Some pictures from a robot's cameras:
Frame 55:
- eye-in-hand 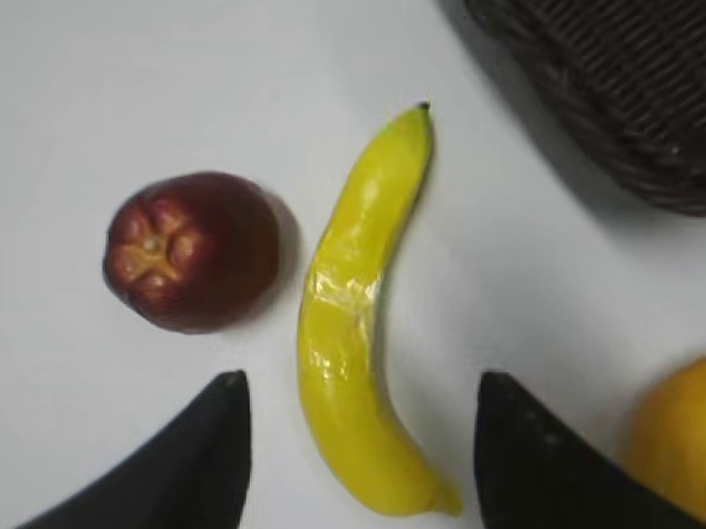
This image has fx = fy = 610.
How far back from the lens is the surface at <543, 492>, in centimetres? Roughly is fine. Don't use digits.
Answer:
Nine centimetres
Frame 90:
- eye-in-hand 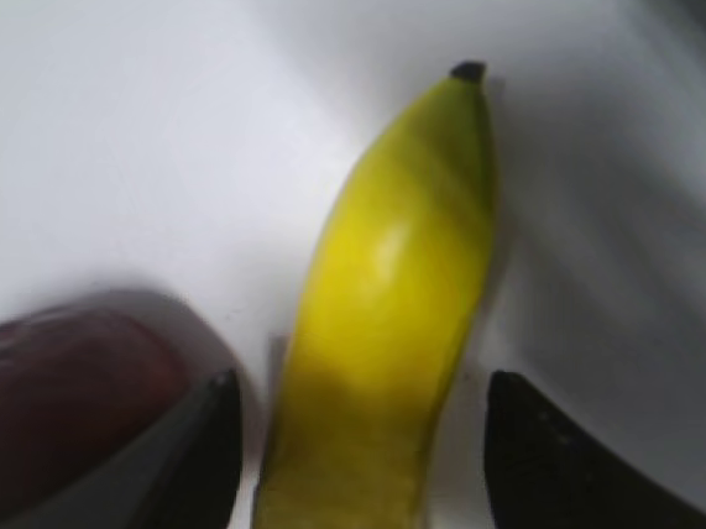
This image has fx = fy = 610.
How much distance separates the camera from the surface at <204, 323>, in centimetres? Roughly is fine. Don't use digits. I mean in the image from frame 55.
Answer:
Twenty-three centimetres
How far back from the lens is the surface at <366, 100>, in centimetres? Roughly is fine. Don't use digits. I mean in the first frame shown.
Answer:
Thirty centimetres
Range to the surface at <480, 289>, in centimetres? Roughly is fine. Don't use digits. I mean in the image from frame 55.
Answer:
Twenty-eight centimetres
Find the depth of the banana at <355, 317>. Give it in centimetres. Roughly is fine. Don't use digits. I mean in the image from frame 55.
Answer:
Twenty-five centimetres
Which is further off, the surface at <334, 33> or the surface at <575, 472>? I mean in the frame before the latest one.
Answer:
The surface at <334, 33>
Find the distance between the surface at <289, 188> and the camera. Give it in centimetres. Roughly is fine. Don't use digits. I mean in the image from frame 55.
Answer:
Twenty-nine centimetres
